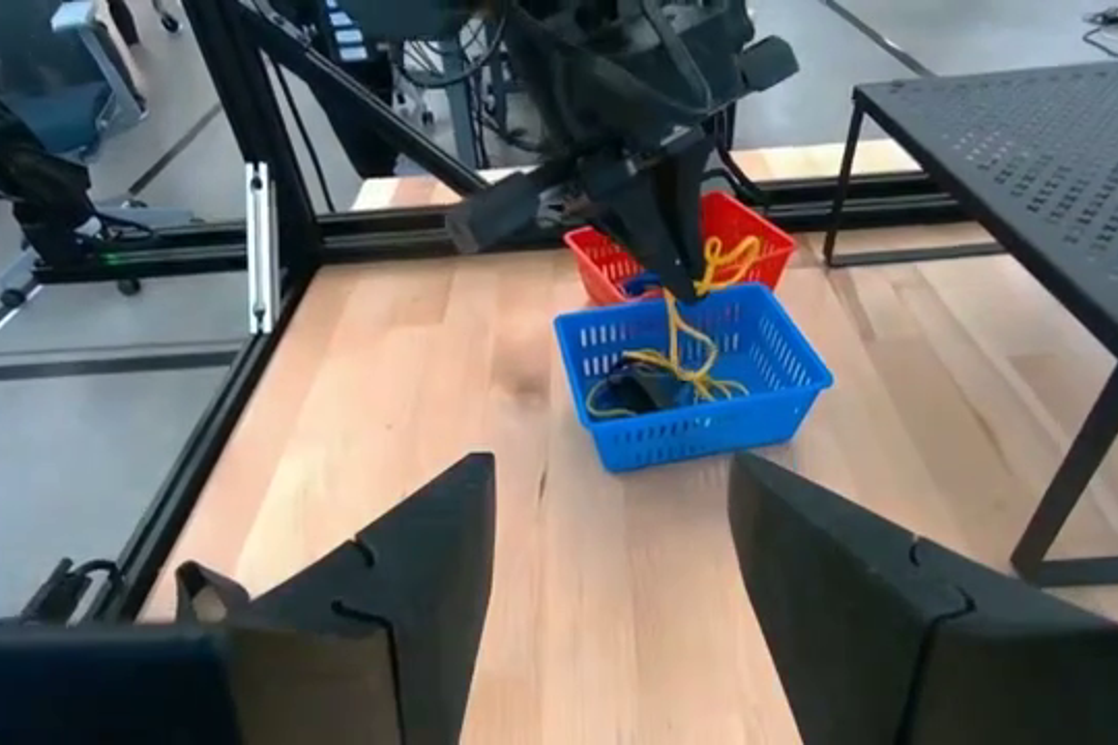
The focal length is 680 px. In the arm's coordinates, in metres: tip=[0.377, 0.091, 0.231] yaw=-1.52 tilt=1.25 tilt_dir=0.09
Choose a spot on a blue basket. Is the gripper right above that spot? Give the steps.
Blue basket: pixel (696, 373)
Going straight down, the gripper lands: below the picture
Error right in the picture ≈ 0.059 m
Error up in the picture ≈ 0.282 m
Picture right, in the arm's axes = (cos(yaw), sin(yaw)) = (cos(-1.52), sin(-1.52)) = (0.051, -0.999)
Picture up, in the arm's axes = (-sin(yaw), cos(yaw)) = (0.999, 0.051)
Move = error right × picture right + error up × picture up = 0.059 × (0.051, -0.999) + 0.282 × (0.999, 0.051) = (0.285, -0.045) m
Target = tip + move = (0.377, 0.091) + (0.285, -0.045) = (0.662, 0.046) m
Distance to move = √(0.285² + (-0.045)²) = 0.289 m
Lined up (within 0.02 m)? 0.289 ≥ 0.02, so no
